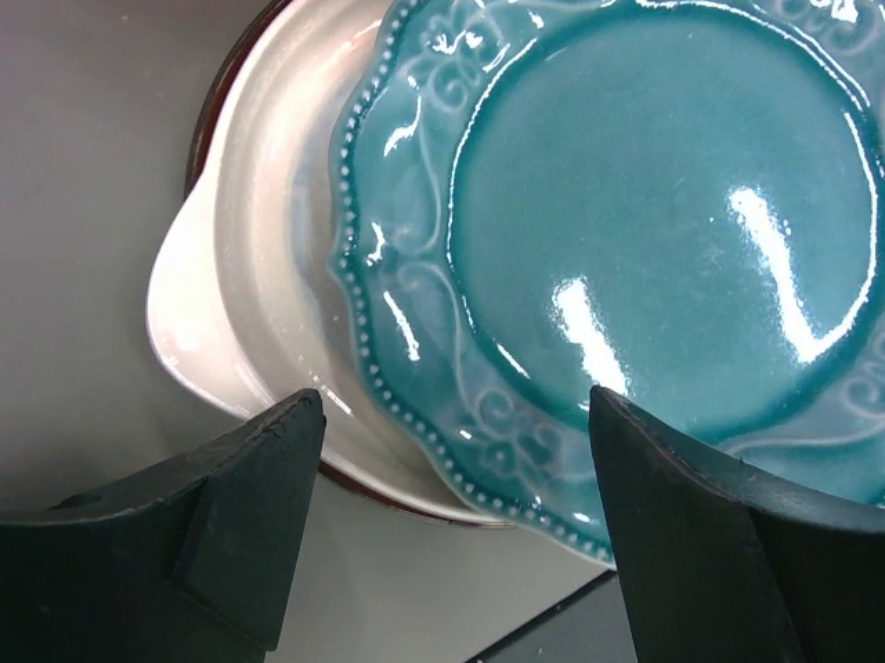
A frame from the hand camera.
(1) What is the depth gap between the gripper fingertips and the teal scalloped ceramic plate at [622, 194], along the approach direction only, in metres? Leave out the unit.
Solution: 0.069
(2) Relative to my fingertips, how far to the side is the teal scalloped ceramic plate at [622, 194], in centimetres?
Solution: 5.6 right
